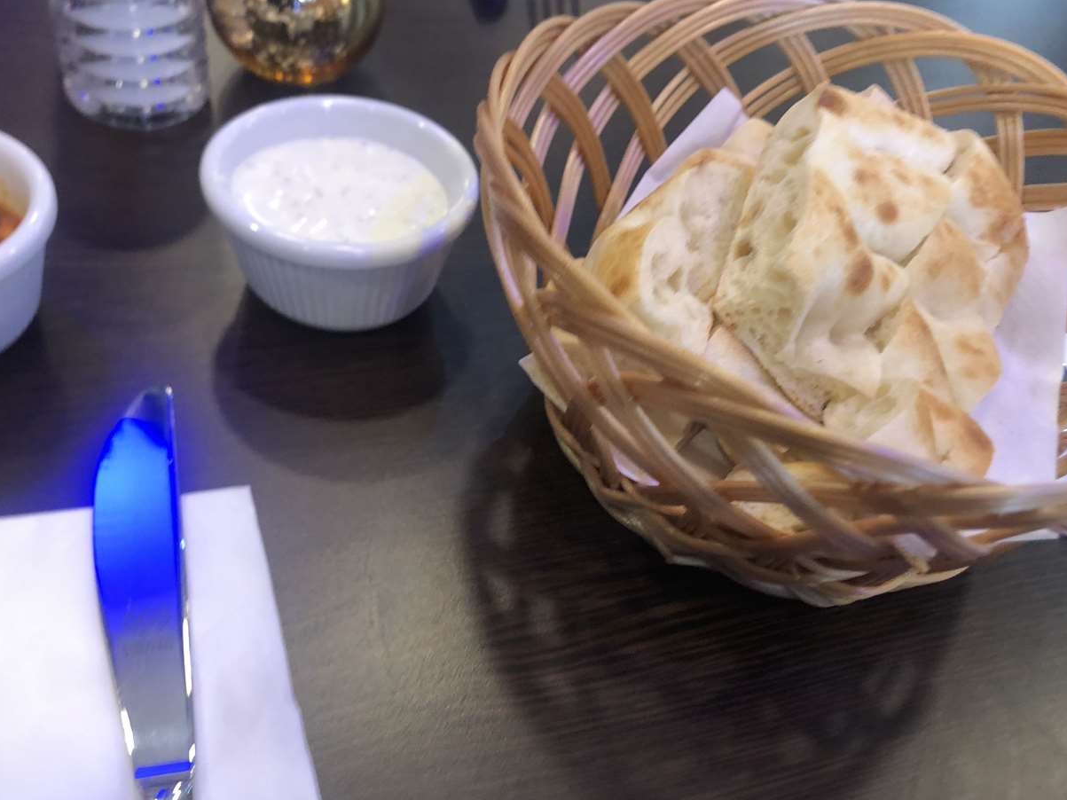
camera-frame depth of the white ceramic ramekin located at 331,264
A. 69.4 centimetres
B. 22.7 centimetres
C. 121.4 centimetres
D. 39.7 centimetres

D

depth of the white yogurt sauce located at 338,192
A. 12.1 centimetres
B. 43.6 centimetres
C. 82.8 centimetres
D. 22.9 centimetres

B

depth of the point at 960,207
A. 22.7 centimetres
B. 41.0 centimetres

B

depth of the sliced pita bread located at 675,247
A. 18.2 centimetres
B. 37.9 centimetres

B

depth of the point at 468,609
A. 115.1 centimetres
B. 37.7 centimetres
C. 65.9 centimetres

B

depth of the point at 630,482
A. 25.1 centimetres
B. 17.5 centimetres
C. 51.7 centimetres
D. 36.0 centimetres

D

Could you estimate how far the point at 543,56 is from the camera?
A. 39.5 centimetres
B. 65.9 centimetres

A

